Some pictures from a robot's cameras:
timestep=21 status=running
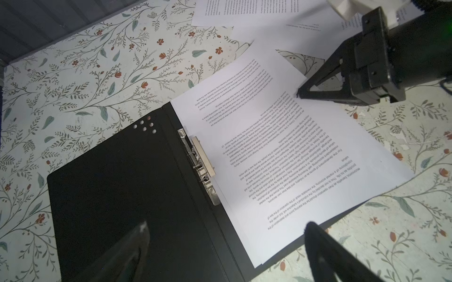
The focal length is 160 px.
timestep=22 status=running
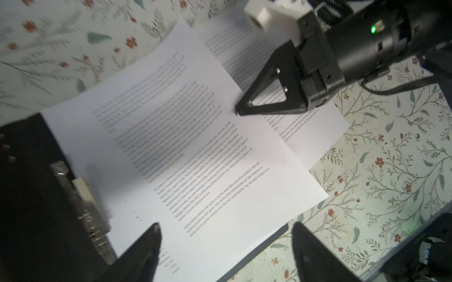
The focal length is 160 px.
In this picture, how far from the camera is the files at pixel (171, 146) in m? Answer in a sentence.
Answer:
The files at pixel (171, 146) is at a depth of 0.226 m.
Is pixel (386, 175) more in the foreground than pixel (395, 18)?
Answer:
no
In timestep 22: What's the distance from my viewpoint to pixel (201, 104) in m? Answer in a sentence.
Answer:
The depth of pixel (201, 104) is 0.244 m.
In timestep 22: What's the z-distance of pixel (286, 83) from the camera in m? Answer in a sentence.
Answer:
Pixel (286, 83) is at a depth of 0.170 m.
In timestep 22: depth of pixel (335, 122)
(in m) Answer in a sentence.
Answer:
The camera is separated from pixel (335, 122) by 0.295 m.
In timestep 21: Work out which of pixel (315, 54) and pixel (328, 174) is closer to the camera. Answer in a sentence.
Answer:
Looking at pixel (315, 54) and pixel (328, 174), what sits nearer the lens is pixel (328, 174).
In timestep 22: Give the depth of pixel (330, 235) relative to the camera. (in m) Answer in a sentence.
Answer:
Pixel (330, 235) has a depth from the camera of 0.262 m.
